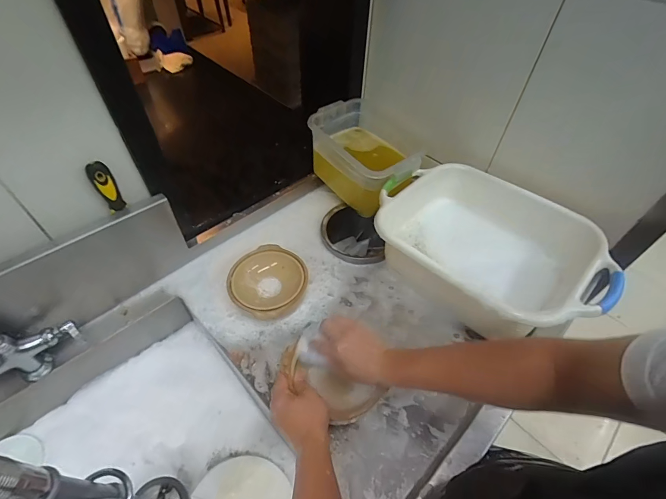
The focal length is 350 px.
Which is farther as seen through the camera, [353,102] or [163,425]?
[353,102]

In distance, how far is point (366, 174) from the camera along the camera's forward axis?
73.6 cm

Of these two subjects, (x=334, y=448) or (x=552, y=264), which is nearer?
(x=334, y=448)

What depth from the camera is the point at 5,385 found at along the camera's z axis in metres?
0.602

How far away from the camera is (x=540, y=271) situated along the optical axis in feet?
2.442

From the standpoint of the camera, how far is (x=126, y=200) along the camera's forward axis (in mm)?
632

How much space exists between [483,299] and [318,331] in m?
0.281

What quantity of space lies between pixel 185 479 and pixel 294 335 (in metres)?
0.310

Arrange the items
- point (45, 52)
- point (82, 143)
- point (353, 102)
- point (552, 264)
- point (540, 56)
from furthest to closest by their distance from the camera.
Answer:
point (353, 102) → point (552, 264) → point (540, 56) → point (82, 143) → point (45, 52)

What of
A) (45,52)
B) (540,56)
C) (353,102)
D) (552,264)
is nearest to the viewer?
(45,52)

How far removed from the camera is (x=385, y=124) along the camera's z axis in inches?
35.47

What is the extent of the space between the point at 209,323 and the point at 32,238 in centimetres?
32.2

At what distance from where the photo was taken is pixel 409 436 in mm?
568

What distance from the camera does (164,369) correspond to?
2.383 feet

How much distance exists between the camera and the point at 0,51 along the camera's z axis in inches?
16.65

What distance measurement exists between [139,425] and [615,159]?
1220mm

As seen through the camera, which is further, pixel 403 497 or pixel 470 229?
pixel 470 229

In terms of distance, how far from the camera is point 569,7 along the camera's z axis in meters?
0.560

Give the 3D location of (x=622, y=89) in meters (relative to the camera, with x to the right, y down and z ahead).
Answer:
(0.630, -0.349, 0.753)

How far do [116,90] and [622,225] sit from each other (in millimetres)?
1194

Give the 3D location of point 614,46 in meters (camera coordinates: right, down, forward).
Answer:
(0.549, -0.397, 0.674)

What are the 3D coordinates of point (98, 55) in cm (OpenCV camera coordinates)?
(-33.3, -27.5, 49.1)

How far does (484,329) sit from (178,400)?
0.620 metres
